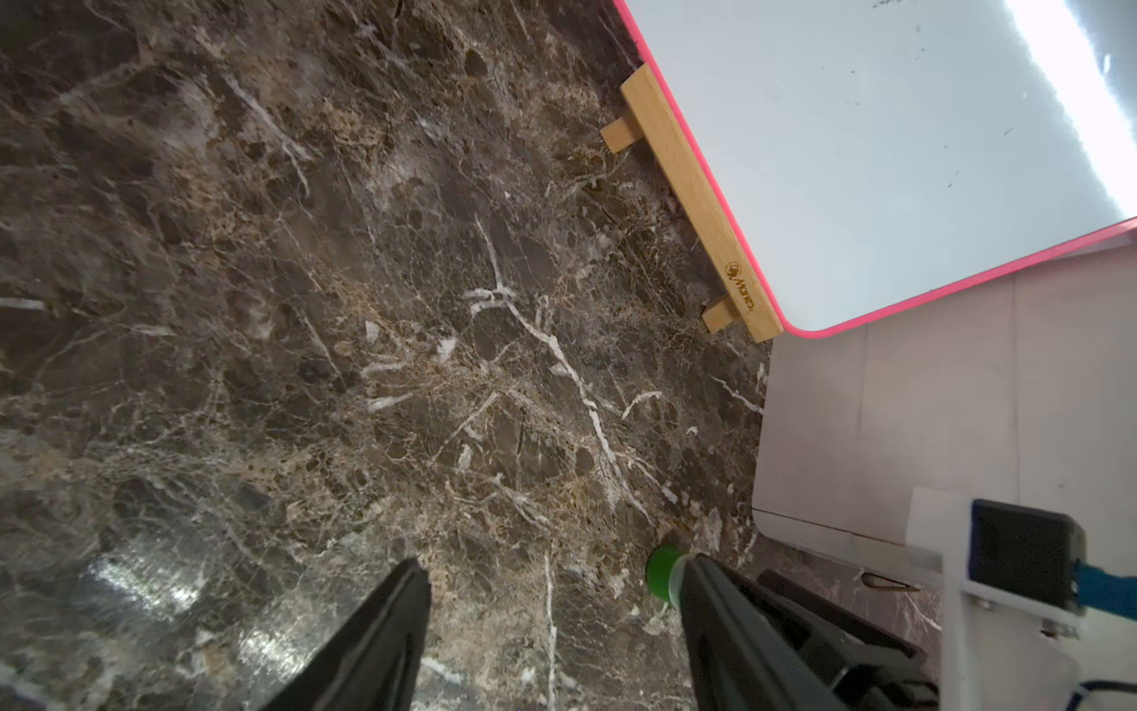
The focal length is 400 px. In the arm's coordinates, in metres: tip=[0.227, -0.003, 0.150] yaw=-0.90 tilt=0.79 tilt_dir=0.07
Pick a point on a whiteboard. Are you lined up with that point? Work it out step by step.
Whiteboard: pixel (914, 141)
Going straight down, the gripper lands at: (426, 493)
Gap right in the picture ≈ 0.224 m
Gap up in the picture ≈ 0.179 m
Picture right, in the arm's axes = (cos(yaw), sin(yaw)) = (cos(-0.90), sin(-0.90)) = (0.622, -0.783)
Picture up, in the arm's axes = (-sin(yaw), cos(yaw)) = (0.783, 0.622)
Move = gap right × picture right + gap up × picture up = 0.224 × (0.622, -0.783) + 0.179 × (0.783, 0.622) = (0.279, -0.064) m
Target = tip + move = (0.227, -0.003) + (0.279, -0.064) = (0.506, -0.067) m
Distance to move = √(0.279² + (-0.064)²) = 0.286 m
Lined up (within 0.02 m)? 0.286 ≥ 0.02, so no
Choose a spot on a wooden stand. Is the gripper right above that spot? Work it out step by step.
Wooden stand: pixel (649, 122)
Going straight down, the gripper lands at: (426, 493)
Gap right in the picture ≈ 0.114 m
Gap up in the picture ≈ 0.212 m
Picture right, in the arm's axes = (cos(yaw), sin(yaw)) = (cos(-0.90), sin(-0.90)) = (0.622, -0.783)
Picture up, in the arm's axes = (-sin(yaw), cos(yaw)) = (0.783, 0.622)
Move = gap right × picture right + gap up × picture up = 0.114 × (0.622, -0.783) + 0.212 × (0.783, 0.622) = (0.237, 0.043) m
Target = tip + move = (0.227, -0.003) + (0.237, 0.043) = (0.464, 0.040) m
Distance to move = √(0.237² + 0.043²) = 0.241 m
Lined up (within 0.02 m)? 0.241 ≥ 0.02, so no
